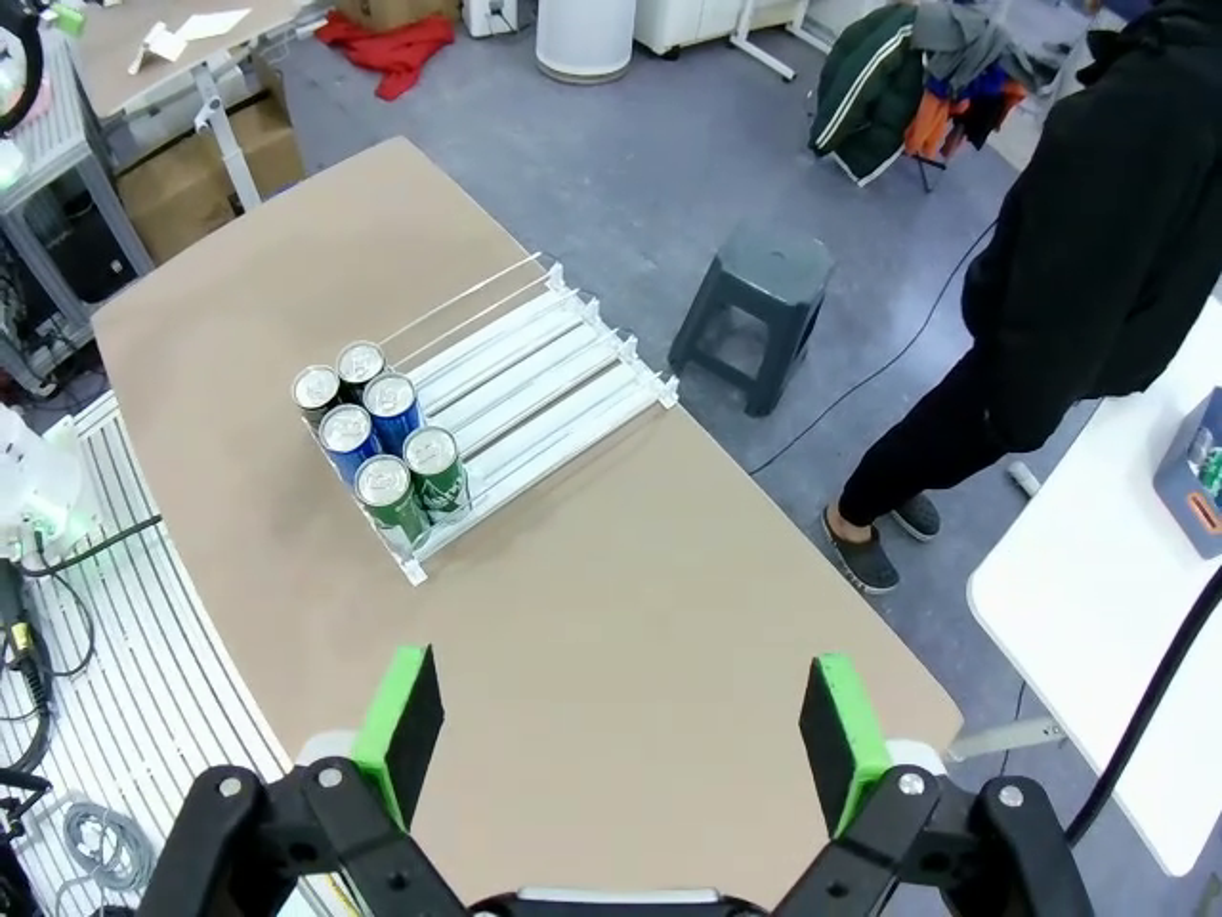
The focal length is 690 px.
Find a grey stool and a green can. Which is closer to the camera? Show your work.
Grey stool: pixel (770, 276), depth ≈ 154.8 cm
Green can: pixel (384, 488), depth ≈ 60.0 cm
Comparison: 60.0 < 154.8
Answer: green can
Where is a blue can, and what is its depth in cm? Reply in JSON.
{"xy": [346, 430], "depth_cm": 62.1}
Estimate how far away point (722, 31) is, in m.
2.536
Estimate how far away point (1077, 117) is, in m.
0.584
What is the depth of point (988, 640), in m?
1.653
